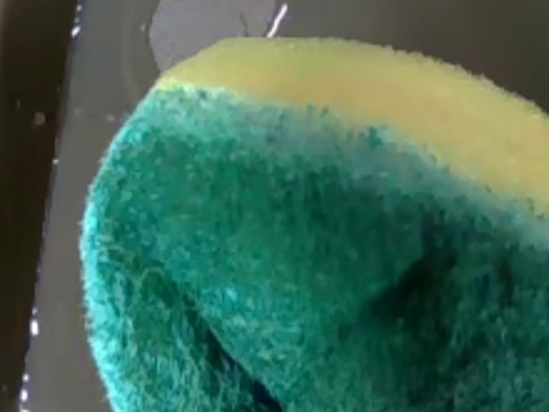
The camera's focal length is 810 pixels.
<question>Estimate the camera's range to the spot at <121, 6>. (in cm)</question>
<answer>14.1 centimetres.</answer>
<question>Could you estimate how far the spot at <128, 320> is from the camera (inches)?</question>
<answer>3.1 inches.</answer>
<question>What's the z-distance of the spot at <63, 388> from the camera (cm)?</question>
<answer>15.7 centimetres.</answer>
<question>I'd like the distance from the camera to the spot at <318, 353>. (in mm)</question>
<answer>74 millimetres.</answer>
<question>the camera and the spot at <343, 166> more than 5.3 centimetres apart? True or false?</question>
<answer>True.</answer>
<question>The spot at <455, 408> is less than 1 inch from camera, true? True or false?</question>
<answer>False.</answer>
